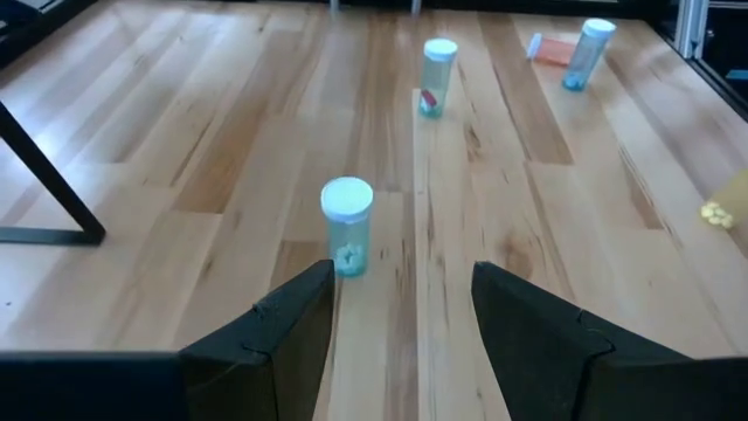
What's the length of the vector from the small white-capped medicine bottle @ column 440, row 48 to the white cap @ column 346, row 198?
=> That's roughly 17.7 centimeters.
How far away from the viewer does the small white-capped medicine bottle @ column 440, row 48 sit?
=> Approximately 29.9 centimeters.
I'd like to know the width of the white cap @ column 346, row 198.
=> Close to 2.6 centimeters.
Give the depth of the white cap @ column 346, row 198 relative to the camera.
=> Maybe 19.0 centimeters.
